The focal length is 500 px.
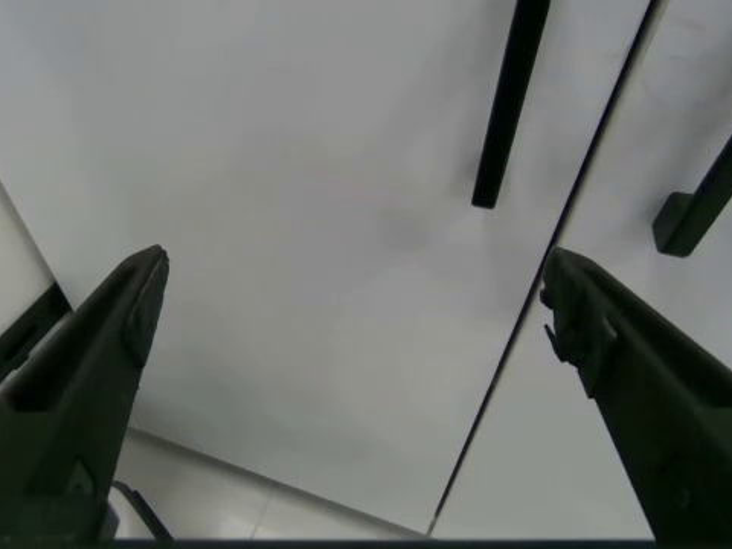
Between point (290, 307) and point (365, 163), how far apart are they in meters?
0.135

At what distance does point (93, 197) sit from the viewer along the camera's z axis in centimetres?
32.1

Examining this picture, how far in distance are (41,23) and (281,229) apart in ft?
0.518

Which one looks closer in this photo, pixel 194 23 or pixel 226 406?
pixel 194 23

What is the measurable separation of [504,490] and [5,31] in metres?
0.479

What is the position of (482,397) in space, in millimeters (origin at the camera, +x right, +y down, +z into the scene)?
(78, 84, 348)

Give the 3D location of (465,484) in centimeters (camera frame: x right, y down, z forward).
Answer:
(8.7, 18.7, 45.2)

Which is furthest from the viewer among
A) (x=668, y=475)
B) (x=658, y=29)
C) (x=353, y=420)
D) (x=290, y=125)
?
(x=353, y=420)

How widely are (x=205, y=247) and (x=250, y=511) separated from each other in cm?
47.6

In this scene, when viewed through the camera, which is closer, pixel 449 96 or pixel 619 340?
pixel 619 340

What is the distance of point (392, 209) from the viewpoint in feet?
0.833

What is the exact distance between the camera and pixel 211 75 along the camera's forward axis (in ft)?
0.747

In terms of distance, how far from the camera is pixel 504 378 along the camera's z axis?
327mm

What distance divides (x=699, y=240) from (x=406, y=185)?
124 millimetres

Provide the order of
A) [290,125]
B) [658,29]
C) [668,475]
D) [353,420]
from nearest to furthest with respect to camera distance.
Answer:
[668,475] → [658,29] → [290,125] → [353,420]

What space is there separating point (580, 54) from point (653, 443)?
0.147 meters

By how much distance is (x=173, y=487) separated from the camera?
2.162 feet

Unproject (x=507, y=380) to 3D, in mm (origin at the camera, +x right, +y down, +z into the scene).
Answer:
(88, 68, 327)

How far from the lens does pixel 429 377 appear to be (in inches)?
13.73

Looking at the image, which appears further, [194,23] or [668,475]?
[194,23]

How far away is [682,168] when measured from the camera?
0.679 feet

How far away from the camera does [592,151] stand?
21.8 cm

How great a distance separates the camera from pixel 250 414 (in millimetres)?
486
